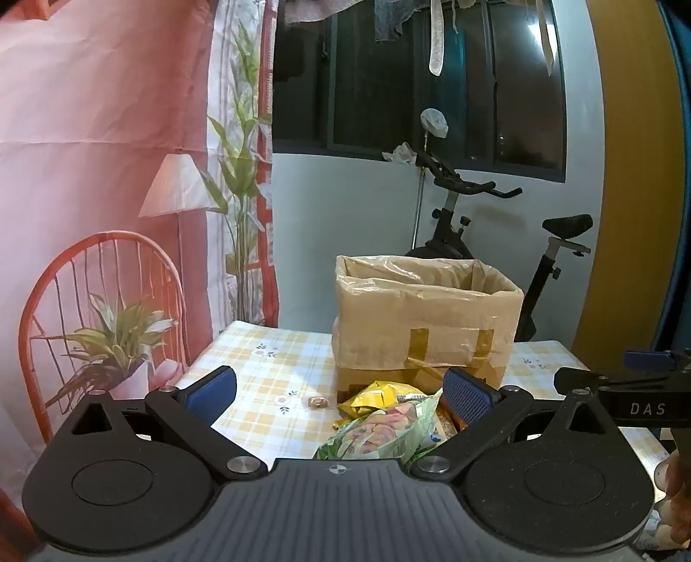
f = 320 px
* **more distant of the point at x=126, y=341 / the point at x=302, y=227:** The point at x=302, y=227.
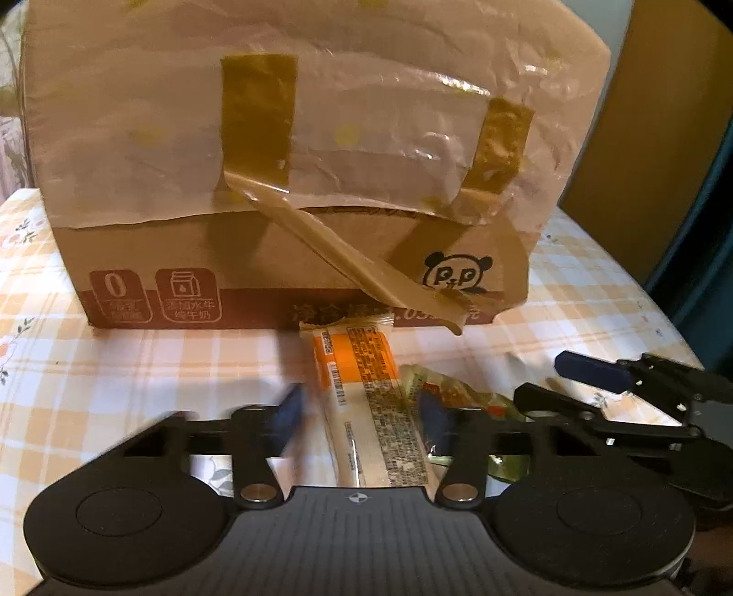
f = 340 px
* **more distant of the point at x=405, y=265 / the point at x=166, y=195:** The point at x=405, y=265.
